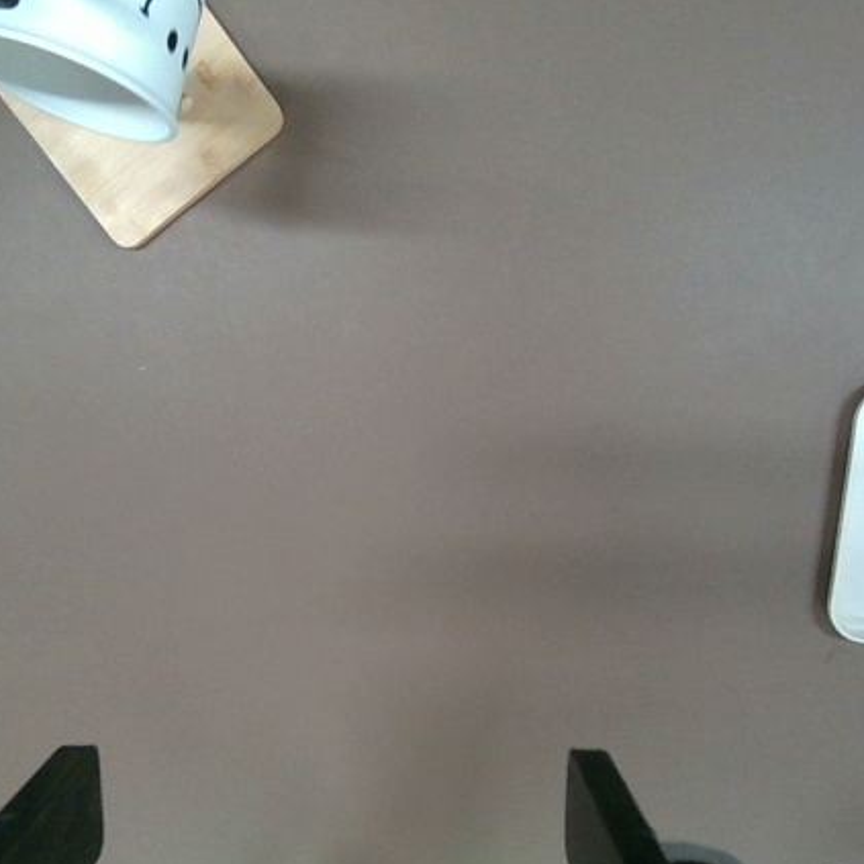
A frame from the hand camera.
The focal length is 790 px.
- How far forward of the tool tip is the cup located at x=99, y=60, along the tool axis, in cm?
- Along where the gripper points, the separation between its tips and the cup located at x=99, y=60 is 17.4 cm.
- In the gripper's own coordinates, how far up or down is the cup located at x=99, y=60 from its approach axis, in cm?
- The gripper's vertical error to the cup located at x=99, y=60, expressed in its own frame, is 22.3 cm up.
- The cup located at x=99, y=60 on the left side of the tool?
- Yep
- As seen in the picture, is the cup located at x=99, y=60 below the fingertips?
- Nope.
